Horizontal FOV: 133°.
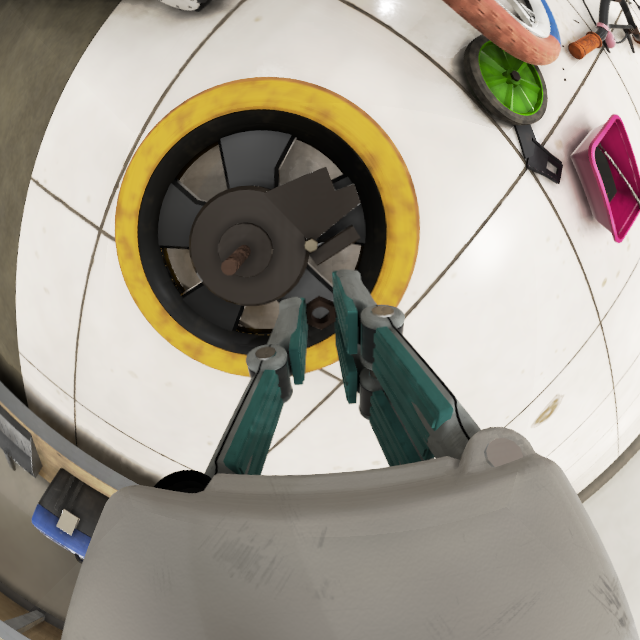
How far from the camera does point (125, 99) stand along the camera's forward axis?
19.6 centimetres

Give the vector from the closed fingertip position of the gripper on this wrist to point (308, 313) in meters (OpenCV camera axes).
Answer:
(-0.007, -0.007, 0.009)

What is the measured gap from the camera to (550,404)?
46.4 cm

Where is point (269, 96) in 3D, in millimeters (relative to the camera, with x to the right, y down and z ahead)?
(-37, -163, 153)

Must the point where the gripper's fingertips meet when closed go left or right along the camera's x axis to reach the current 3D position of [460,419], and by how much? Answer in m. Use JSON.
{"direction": "right", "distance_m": 0.029}

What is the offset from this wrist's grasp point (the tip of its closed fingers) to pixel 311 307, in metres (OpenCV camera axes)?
(-0.005, -0.010, 0.008)

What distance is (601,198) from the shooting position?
0.214 metres

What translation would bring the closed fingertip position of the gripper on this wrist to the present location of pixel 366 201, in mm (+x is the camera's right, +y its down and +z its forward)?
(36, -97, 73)

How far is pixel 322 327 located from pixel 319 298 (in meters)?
0.016

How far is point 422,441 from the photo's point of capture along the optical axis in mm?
58

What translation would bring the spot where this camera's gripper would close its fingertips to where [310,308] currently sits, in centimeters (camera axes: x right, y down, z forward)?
(-0.6, -0.9, 0.8)

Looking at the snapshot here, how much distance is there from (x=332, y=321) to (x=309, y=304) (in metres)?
0.015

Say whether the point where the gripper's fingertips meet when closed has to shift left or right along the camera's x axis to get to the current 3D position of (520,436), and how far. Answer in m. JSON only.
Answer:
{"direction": "right", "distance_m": 0.037}

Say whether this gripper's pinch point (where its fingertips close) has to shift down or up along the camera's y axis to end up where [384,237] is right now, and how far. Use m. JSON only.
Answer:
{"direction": "up", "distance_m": 0.069}

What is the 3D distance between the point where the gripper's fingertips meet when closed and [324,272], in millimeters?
192

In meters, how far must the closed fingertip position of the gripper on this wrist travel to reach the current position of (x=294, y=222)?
0.089

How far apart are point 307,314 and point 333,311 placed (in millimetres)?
13

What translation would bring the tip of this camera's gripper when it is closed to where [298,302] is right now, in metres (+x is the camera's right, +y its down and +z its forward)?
(-0.011, -0.012, 0.003)

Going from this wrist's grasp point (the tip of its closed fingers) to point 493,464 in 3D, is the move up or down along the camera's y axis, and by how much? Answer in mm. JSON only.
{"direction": "down", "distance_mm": 21}

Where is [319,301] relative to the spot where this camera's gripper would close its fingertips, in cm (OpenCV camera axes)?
(-0.1, -1.3, 0.7)
